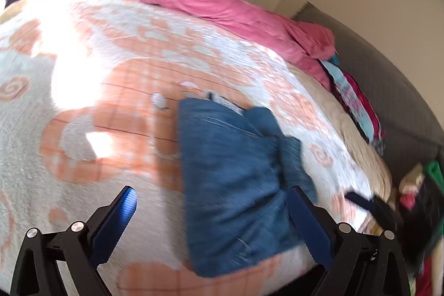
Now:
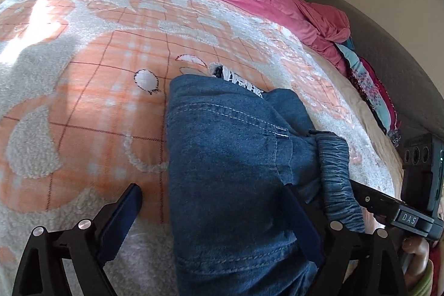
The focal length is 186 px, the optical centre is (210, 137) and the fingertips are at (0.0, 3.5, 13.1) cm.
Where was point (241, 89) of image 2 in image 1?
[226, 109]
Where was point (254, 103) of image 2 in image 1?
[235, 118]
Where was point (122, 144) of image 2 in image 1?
[148, 141]
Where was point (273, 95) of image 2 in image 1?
[251, 112]
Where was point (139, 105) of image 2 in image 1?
[156, 117]
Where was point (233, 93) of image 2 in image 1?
[221, 111]
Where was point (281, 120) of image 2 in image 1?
[252, 130]
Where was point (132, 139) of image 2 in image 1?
[154, 139]
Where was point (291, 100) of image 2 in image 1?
[266, 115]
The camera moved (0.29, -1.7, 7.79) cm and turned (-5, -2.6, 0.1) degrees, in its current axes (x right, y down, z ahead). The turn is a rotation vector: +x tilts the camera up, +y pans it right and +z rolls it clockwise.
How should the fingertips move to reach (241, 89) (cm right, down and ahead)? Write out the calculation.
Same point in image 1: (226, 109)
Lens distortion: small
With the camera's turn undone = (226, 109) rotated by (5, 2.6, -0.1) degrees = (235, 92)
Disparity in x = 235 - 241 = -6 px, too small to triangulate
Depth ~ 14.6 cm
Right of the camera = (x - centre x) * depth / focal length = (241 - 210) * 14.6 / 186 = 2.4 cm
Down from the camera = (y - centre y) * depth / focal length = (89 - 137) * 14.6 / 186 = -3.8 cm
Offset = (right, down, depth) - fingertips = (2.4, -3.8, 14.6) - (0.0, 3.5, 13.1) = (2.4, -7.3, 1.5) cm
Between the fingers? no
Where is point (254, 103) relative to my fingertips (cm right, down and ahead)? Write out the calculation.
Same point in image 1: (235, 118)
Lens distortion: too large to triangulate
Depth ~ 14.1 cm
Right of the camera ~ 3.5 cm
Down from the camera ~ -2.7 cm
Offset = (right, down, depth) - fingertips = (3.5, -2.7, 14.1) - (0.0, 3.5, 13.1) = (3.5, -6.2, 1.0) cm
Between the fingers? no
